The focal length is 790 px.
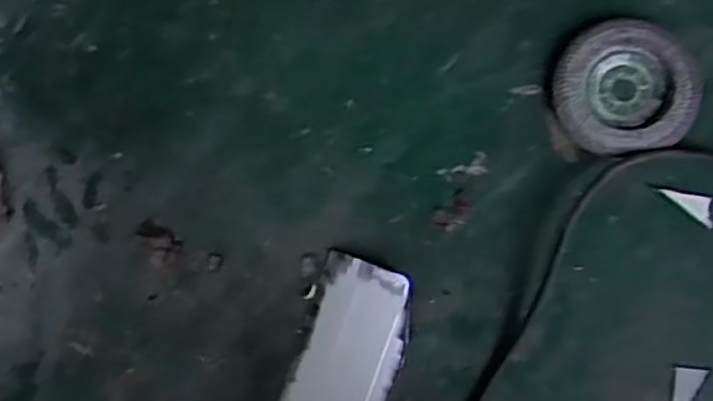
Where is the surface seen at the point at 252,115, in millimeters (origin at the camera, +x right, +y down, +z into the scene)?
(-77, -63, 584)

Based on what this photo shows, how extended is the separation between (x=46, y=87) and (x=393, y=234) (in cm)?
29.1

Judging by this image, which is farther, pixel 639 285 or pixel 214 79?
pixel 214 79

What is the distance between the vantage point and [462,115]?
55.6 centimetres

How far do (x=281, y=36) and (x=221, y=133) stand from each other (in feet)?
0.276

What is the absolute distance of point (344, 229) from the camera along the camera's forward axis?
1.847 ft

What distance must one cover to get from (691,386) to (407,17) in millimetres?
316

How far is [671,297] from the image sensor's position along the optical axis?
21.15 inches

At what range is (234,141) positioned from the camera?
0.583 m

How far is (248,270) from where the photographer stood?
572 mm

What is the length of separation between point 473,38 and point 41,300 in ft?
1.225

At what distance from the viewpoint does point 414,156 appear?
55.7cm

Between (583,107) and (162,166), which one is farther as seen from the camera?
(162,166)

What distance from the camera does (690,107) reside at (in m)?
0.522

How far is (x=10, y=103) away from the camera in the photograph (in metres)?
0.608

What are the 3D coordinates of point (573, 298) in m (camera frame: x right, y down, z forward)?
(0.146, 0.066, 0.532)

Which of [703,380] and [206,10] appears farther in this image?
[206,10]

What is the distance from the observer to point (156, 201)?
587 millimetres

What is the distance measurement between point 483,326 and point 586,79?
0.595ft

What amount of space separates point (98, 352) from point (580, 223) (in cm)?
35.9

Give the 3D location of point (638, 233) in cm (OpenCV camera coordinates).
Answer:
(18.9, 2.2, 53.0)
